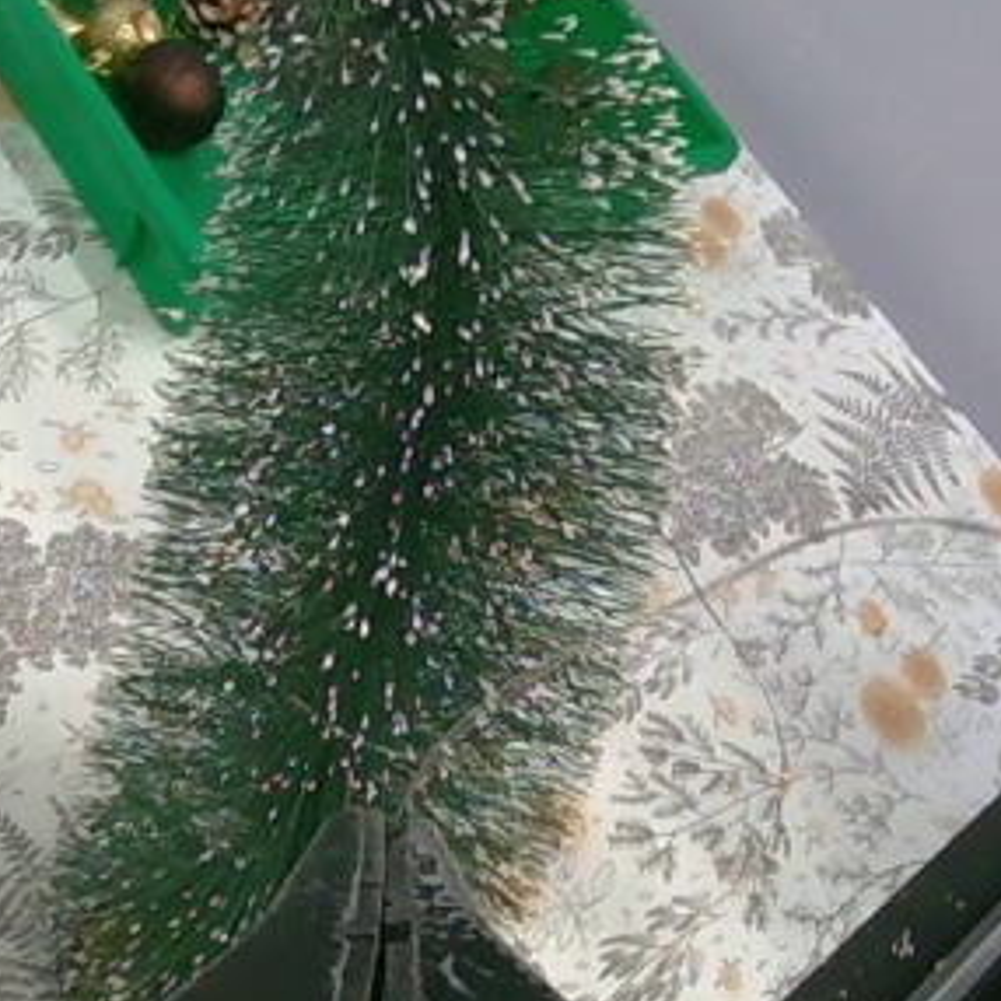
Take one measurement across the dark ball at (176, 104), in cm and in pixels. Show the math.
Physical size ≈ 4.5 cm
Endpoints: (148, 47), (195, 141)
Size in pixels = sqrt((195 - 148)^2 + (141 - 47)^2) = 105 px
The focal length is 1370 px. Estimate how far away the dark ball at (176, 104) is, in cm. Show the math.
Depth = focal length * physical size / size in pixels = 1370 * 4.5 / 105 = 58.7 cm
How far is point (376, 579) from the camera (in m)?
0.226
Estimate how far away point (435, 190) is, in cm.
19.0
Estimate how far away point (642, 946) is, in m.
0.555
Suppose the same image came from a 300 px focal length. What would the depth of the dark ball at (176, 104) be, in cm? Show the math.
Depth = focal length * physical size / size in pixels = 300 * 4.5 / 105 = 12.9 cm
